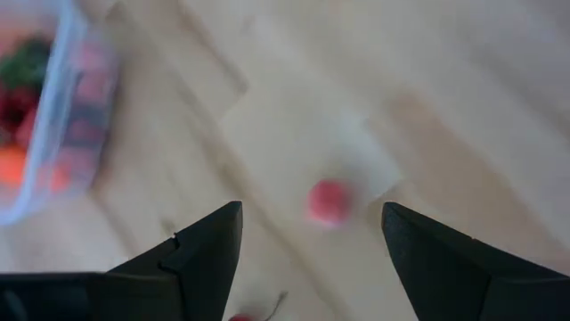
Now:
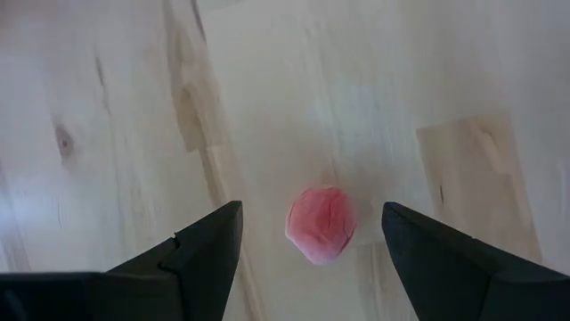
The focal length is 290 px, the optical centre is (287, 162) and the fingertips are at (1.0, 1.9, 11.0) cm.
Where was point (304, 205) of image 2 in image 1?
[313, 194]
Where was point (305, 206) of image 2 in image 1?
[314, 194]
